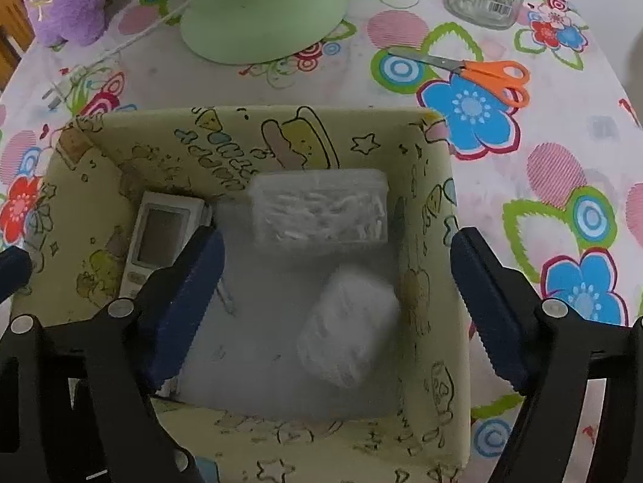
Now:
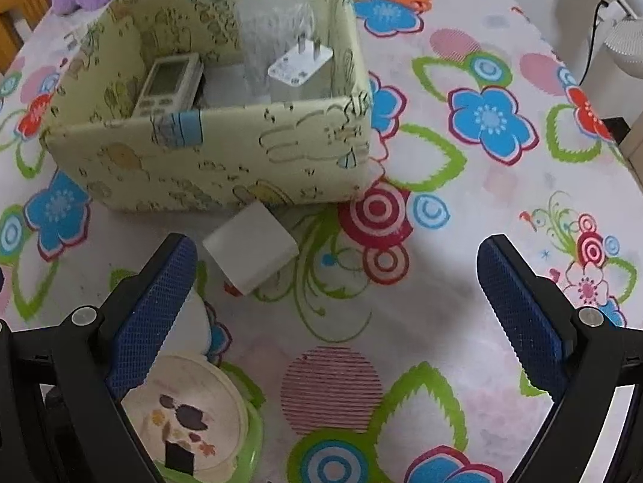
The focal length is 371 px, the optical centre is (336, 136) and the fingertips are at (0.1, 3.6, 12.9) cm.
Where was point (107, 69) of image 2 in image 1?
[73, 247]
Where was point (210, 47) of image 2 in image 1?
[220, 191]
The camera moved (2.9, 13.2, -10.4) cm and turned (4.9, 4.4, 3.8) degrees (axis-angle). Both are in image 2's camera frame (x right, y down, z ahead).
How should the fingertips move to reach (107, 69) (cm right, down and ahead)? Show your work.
In image 1: (73, 247)
Lens distortion: too large to triangulate
Depth ≈ 24.3 cm
Right of the camera ≈ -17.6 cm
Down from the camera ≈ -5.1 cm
Offset = (right, down, depth) − fingertips = (-17.6, -5.1, 24.3) − (0.1, 3.6, 12.9) = (-17.7, -8.7, 11.4) cm
Is that point where the fingertips would close? no
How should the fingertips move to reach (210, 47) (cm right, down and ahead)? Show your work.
In image 1: (220, 191)
Lens distortion: small
Corrected for the turn = (220, 191) rotated by (-4.9, -4.4, -3.8) degrees = (191, 235)
Shift in y = 235 − 47 = 188 px
Pixels from centre = 235 − 136 = 99 px
Depth = (focal length × move down − pixels from centre × move ahead) / shift = (371 × 13.2 − 99 × (-10.4)) / 188 = (4897.2 − (-1029.6)) / 188 = 5926.8 / 188 = 31.5 cm
Right of the camera ≈ -11.4 cm
Down from the camera ≈ -8.0 cm
Offset = (right, down, depth) − fingertips = (-11.4, -8.0, 31.5) − (0.1, 3.6, 12.9) = (-11.5, -11.6, 18.6) cm
Is that point where the fingertips would close? no
